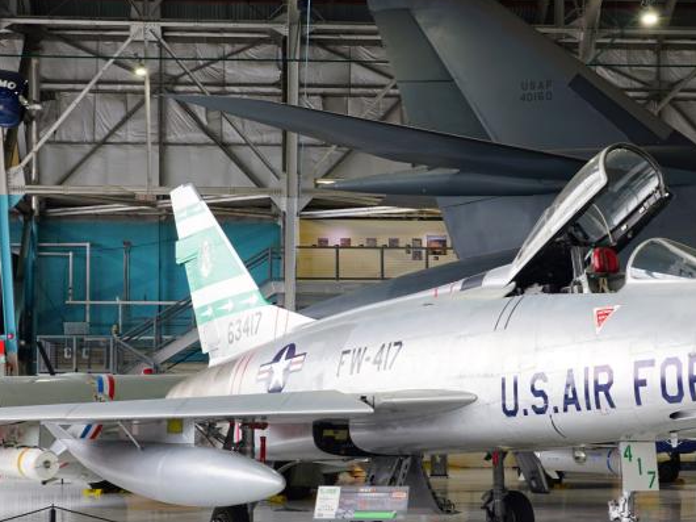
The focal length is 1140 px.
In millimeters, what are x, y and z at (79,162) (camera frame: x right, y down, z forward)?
(-6307, -2307, 26803)

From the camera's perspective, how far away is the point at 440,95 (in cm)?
1335

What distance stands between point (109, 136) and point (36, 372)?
7341mm

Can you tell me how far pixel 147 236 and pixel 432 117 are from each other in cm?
1834

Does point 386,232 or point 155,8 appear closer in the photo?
point 155,8

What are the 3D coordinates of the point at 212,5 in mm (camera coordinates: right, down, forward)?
(-3003, -5603, 25435)

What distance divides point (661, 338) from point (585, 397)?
65cm

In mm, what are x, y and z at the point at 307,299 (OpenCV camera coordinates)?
(-1034, 986, 29393)

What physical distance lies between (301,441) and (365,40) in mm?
16035

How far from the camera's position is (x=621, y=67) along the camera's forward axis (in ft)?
86.1

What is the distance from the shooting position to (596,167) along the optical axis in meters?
7.57

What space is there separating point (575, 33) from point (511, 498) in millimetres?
13206

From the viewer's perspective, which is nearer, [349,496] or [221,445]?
[349,496]

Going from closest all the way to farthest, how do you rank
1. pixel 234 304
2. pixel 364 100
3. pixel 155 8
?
pixel 234 304, pixel 155 8, pixel 364 100

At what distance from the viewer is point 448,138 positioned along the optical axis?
1060 cm

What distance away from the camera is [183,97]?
948 centimetres

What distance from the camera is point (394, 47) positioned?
13.5 m

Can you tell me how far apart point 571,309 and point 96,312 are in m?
24.3

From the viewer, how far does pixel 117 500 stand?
1868 centimetres

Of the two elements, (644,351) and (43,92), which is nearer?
(644,351)

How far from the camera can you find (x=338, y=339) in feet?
31.8

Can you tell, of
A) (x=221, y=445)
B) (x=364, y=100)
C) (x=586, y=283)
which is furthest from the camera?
(x=364, y=100)

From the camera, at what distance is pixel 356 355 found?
9.28 metres
